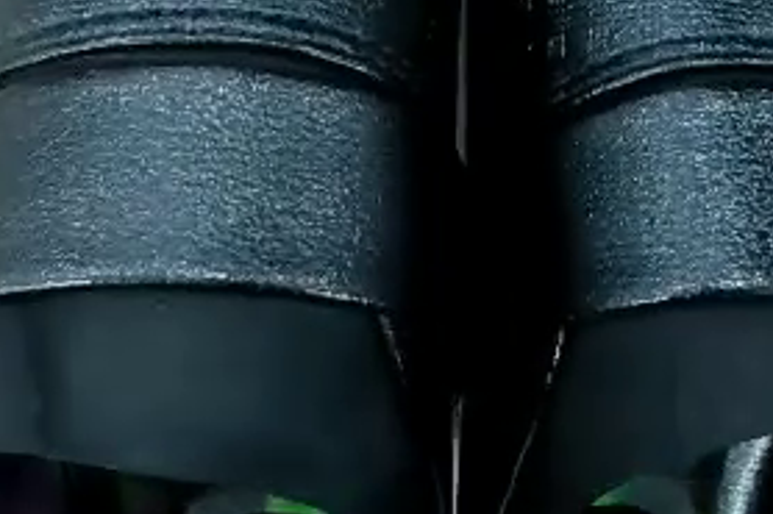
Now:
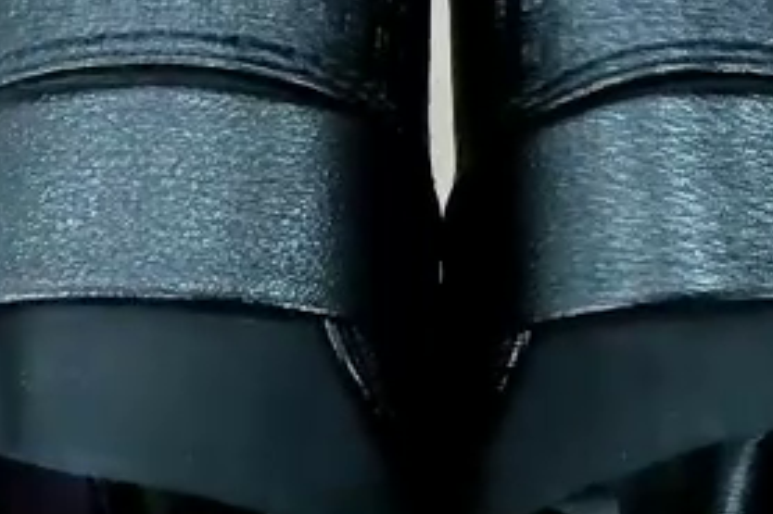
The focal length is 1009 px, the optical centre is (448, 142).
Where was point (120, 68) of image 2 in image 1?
moved
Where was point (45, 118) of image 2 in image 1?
moved
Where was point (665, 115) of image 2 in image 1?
moved
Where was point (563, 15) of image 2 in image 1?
moved
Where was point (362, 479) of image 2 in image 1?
on the gripper
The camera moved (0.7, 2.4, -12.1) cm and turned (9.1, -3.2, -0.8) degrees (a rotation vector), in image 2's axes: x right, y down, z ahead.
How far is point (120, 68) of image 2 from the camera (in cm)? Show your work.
In image 1: it moved, so can't triangulate
Estimated depth ≈ 10.4 cm
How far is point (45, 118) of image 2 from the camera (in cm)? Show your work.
In image 1: it moved, so can't triangulate
Estimated depth ≈ 10.3 cm
